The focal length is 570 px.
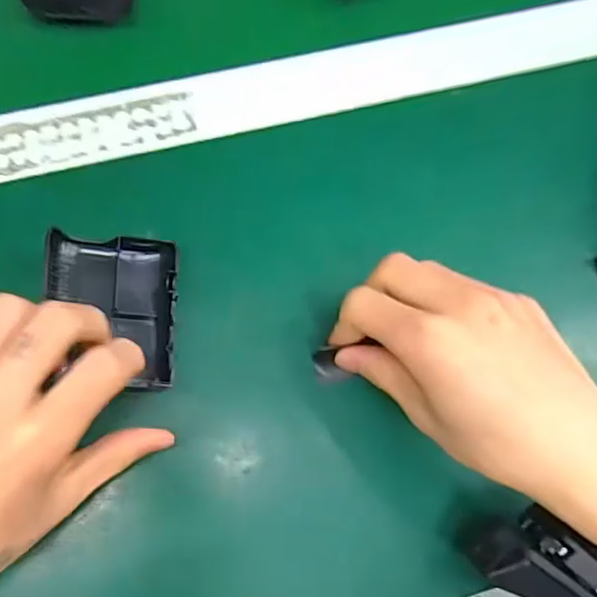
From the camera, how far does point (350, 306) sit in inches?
11.59

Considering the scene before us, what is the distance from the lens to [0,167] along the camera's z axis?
32.1 cm

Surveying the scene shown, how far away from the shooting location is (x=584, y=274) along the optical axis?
40.4 cm

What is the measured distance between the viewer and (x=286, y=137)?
15.02 inches

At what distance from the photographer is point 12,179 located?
1.054 feet

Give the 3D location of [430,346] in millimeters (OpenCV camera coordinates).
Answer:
(55, 25, 264)

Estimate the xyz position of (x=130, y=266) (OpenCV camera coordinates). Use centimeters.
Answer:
(-9.2, -1.5, 30.1)

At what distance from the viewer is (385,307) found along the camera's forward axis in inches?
11.12

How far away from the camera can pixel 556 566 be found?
280 mm

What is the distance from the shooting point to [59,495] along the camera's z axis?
0.224 meters

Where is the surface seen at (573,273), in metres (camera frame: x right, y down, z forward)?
(0.166, -0.008, 0.405)

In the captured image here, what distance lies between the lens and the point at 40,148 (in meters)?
0.330
